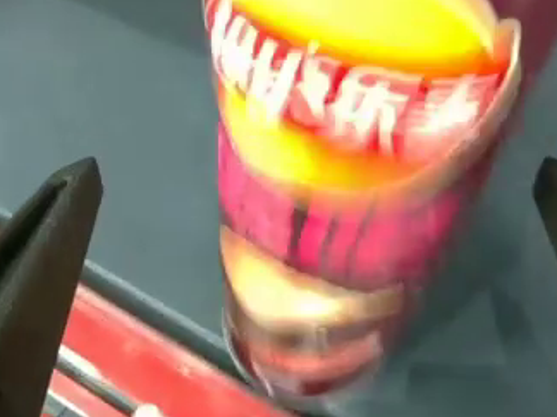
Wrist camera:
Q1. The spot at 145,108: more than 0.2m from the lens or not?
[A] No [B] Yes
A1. B

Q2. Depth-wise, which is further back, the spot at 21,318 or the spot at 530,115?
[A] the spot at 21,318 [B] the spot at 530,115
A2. B

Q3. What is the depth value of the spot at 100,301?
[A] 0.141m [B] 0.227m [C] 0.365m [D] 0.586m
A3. B

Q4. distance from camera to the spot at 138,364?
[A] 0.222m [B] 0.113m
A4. A

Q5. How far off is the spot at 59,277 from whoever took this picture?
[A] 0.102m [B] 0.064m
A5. A

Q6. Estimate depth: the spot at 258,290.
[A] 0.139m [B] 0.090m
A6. A

